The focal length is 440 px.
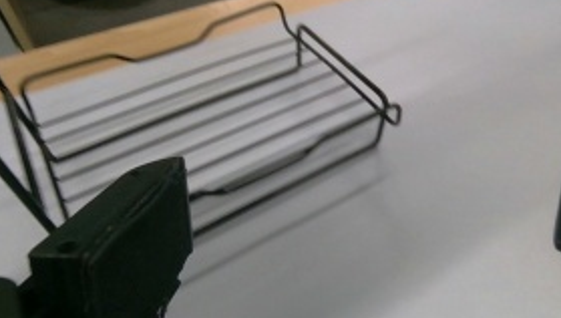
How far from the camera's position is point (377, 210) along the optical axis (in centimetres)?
26.9

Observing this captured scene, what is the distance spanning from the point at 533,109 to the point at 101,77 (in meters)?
0.35

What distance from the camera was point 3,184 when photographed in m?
0.29

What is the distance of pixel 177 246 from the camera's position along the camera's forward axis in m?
0.09

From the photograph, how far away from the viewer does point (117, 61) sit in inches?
16.21

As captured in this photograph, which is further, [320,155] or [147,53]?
[147,53]

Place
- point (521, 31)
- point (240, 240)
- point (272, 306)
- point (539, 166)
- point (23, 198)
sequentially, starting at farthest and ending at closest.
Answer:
point (521, 31)
point (539, 166)
point (240, 240)
point (272, 306)
point (23, 198)

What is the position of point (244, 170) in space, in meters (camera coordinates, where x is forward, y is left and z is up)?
(0.297, 0.023, -0.007)

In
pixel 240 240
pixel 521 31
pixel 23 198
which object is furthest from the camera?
pixel 521 31

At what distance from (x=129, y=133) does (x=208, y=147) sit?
59mm

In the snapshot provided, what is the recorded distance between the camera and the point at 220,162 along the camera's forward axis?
0.30 meters

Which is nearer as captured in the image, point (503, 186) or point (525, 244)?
point (525, 244)

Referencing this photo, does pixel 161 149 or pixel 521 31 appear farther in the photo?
pixel 521 31

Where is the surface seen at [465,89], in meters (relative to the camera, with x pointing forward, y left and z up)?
(0.347, -0.154, 0.058)

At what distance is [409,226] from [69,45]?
1.185 ft

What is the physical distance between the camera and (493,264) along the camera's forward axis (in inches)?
9.46

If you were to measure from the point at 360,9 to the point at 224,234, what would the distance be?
288mm

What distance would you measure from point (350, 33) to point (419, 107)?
0.383ft

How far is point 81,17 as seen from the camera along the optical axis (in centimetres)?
158.8

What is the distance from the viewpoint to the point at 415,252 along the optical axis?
248 mm

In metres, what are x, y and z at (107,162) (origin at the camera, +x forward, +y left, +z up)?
(0.306, 0.115, -0.002)

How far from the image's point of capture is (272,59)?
0.38 metres

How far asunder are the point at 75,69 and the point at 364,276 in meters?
0.32
